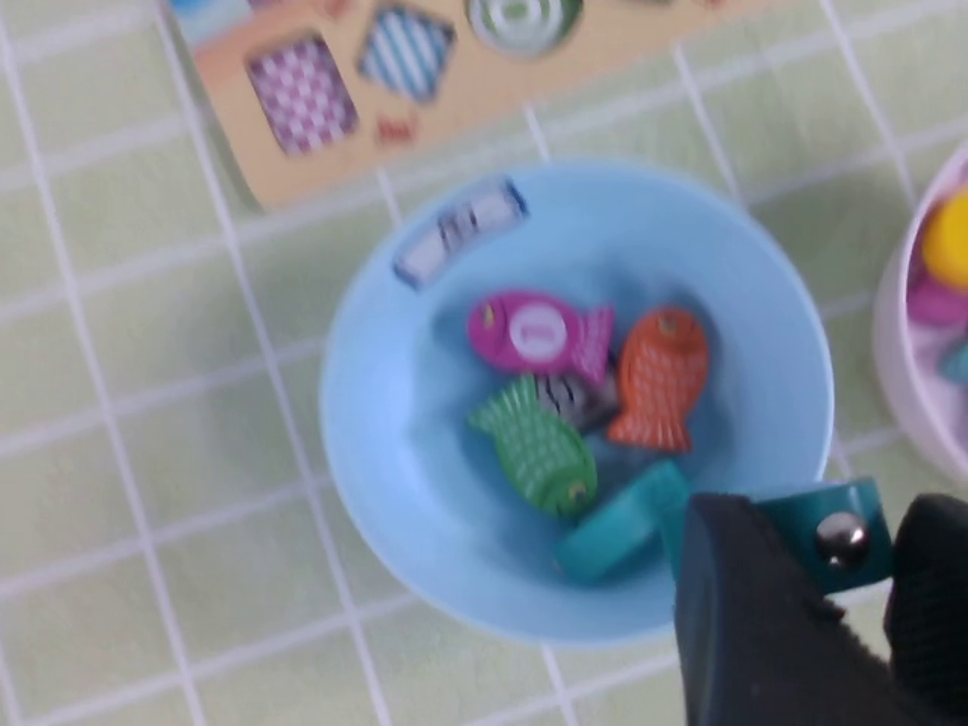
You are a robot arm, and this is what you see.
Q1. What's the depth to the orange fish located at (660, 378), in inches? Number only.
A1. 9.6

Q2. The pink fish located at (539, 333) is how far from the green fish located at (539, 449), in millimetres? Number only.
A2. 31

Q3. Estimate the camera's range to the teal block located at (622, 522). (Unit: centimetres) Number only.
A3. 23.1

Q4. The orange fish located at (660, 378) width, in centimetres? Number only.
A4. 2.3

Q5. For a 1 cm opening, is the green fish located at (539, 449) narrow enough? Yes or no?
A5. no

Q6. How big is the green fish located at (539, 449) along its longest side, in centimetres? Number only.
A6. 3.9

